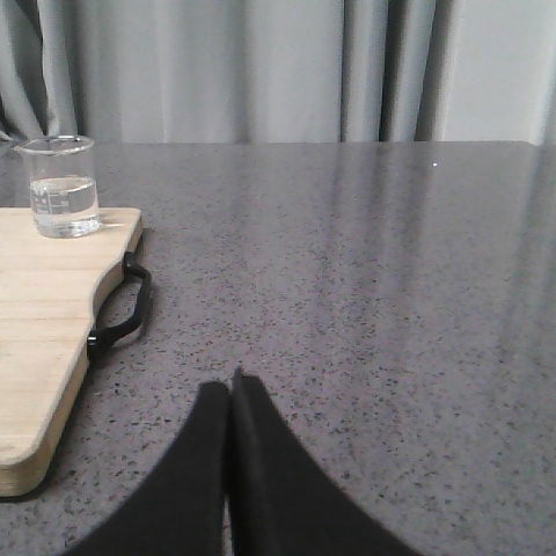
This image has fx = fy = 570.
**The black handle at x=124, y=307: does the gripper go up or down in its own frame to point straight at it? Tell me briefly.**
You'd move down.

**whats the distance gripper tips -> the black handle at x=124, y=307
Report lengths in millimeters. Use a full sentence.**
The distance separating the black handle at x=124, y=307 from the fingertips is 230 millimeters.

